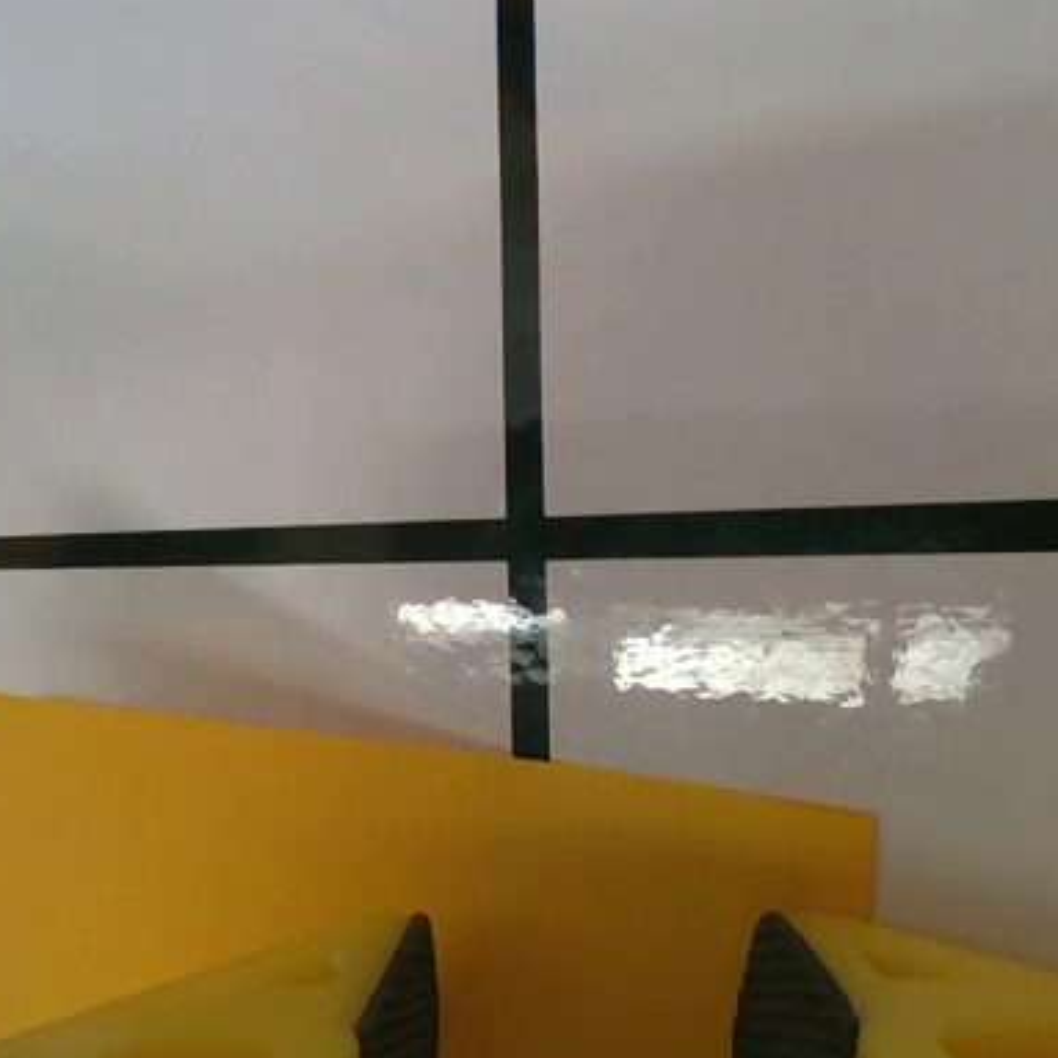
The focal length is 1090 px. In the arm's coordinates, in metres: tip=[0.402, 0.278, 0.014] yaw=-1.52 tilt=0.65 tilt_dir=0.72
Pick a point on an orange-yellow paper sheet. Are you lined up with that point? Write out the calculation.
Orange-yellow paper sheet: at (20, 863)
Spot straight below the gripper: (620, 956)
Error right in the image ≈ -0.072 m
Error up in the image ≈ 0.003 m
Image right, in the arm's axes = (cos(yaw), sin(yaw)) = (cos(-1.52), sin(-1.52)) = (0.051, -0.999)
Image up, in the arm's axes = (-sin(yaw), cos(yaw)) = (0.999, 0.051)
Move = error right × image right + error up × image up = -0.072 × (0.051, -0.999) + 0.003 × (0.999, 0.051) = (-0.001, 0.072) m
Goal = tip + move = (0.402, 0.278) + (-0.001, 0.072) = (0.401, 0.350) m
Distance to move = √((-0.001)² + 0.072²) = 0.072 m
Lined up (within 0.02 m)? 0.072 ≥ 0.02, so no
